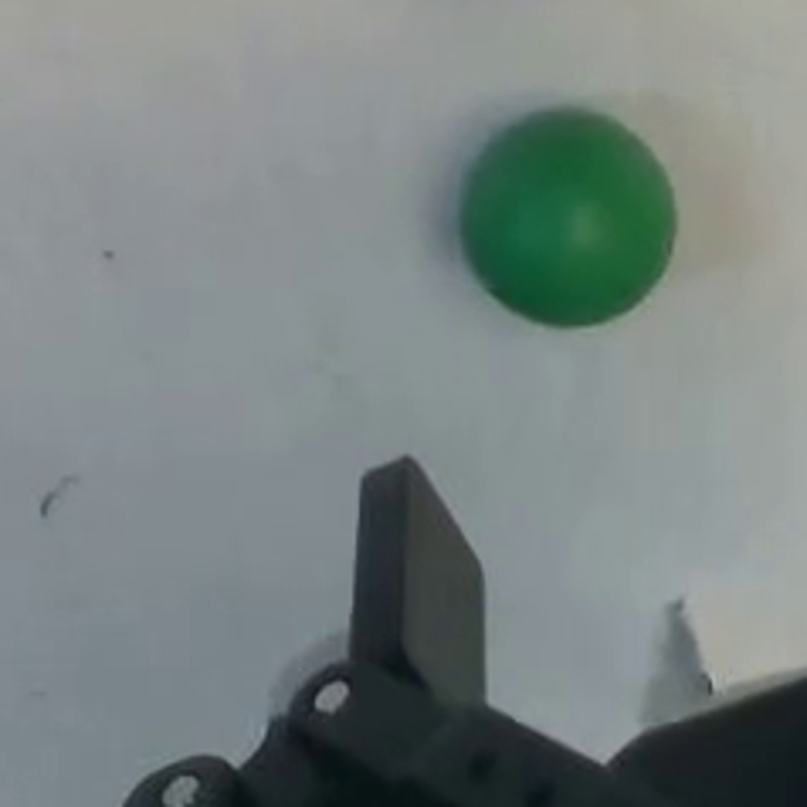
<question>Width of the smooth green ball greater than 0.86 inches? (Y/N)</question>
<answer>Y</answer>
